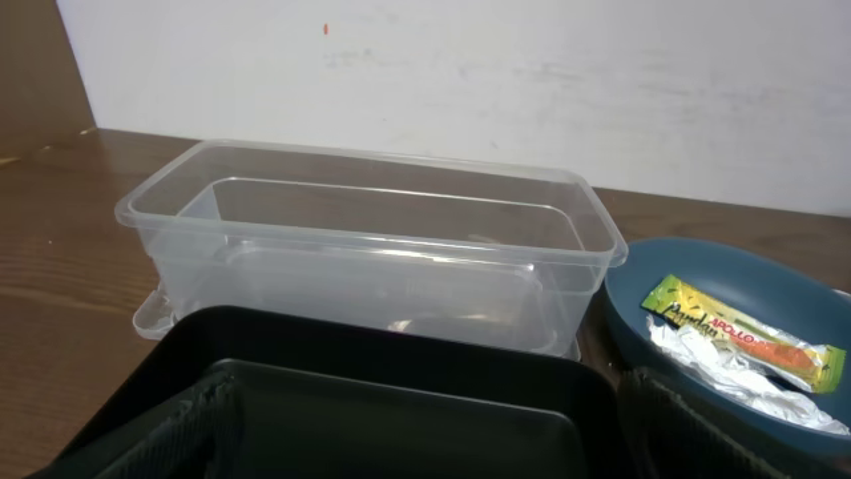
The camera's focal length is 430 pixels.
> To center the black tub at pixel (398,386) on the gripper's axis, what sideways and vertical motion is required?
20mm to the left; 144mm down
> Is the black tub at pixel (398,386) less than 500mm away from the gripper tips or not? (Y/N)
Y
